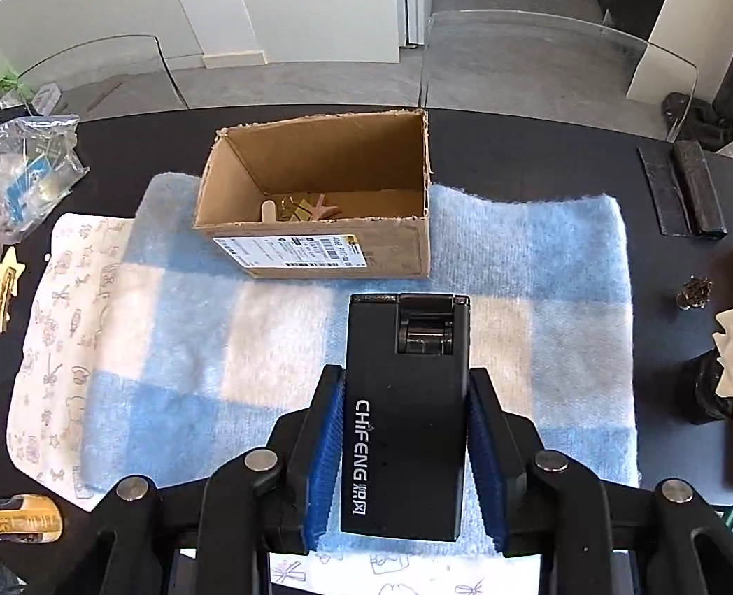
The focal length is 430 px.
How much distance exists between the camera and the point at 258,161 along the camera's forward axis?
0.415m

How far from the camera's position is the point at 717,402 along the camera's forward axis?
0.308 metres

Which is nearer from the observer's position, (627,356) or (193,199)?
(627,356)

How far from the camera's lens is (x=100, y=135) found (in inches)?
24.43

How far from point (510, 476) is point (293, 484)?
0.132 ft

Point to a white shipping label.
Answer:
(290, 247)

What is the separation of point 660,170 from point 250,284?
55.7cm

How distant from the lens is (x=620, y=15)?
138.3 centimetres

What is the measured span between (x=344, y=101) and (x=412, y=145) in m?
1.306

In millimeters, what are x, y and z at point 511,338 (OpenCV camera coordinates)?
(141, 41, 404)

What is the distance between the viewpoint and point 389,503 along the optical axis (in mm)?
106

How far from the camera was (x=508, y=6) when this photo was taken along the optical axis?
66.01 inches

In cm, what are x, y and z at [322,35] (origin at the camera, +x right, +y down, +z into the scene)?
(-19.5, -104.4, 149.7)

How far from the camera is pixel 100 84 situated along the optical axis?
1747 mm

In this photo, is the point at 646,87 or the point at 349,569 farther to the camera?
the point at 646,87

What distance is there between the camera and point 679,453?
36.1 cm

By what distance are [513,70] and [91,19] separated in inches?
80.03

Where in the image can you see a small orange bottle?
(1, 520)

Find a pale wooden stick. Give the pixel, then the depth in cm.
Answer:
(268,208), 46.8 cm

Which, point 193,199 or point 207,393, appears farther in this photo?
point 193,199
